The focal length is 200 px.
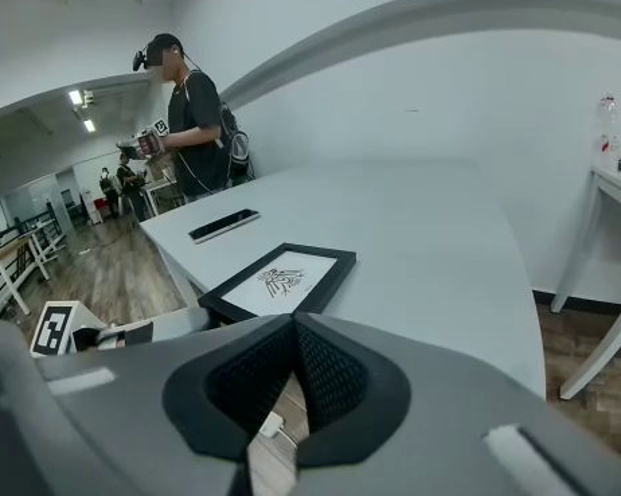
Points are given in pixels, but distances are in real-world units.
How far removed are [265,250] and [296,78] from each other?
130.2 centimetres

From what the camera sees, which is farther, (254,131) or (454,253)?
(254,131)

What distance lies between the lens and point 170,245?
1.299 ft

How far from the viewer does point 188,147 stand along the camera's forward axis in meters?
0.83

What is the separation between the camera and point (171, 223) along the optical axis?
21.25 inches

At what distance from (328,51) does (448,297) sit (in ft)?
4.30

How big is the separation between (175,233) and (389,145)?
1.03 m

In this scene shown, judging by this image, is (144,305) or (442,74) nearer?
(442,74)

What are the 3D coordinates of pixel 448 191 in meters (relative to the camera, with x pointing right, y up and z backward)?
(0.340, 0.128, -0.435)

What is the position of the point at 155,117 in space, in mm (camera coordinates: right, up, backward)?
(-3087, 2485, -2857)

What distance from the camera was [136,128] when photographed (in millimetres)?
4125

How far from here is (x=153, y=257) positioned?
192.1 cm

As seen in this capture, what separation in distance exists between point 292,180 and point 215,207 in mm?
331

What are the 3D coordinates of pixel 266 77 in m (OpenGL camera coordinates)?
(-0.314, 1.242, -1.152)

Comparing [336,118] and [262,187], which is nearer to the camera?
[262,187]

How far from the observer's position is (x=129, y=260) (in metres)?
1.92

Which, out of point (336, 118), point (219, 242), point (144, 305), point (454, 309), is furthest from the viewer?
point (144, 305)

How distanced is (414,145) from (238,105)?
1543 mm

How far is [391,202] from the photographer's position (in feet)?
1.42

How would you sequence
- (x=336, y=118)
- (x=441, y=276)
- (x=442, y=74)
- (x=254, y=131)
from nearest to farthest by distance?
(x=441, y=276) < (x=442, y=74) < (x=336, y=118) < (x=254, y=131)

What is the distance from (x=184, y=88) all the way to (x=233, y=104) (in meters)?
1.01

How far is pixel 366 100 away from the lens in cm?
87.8

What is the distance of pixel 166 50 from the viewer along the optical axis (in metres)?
0.58
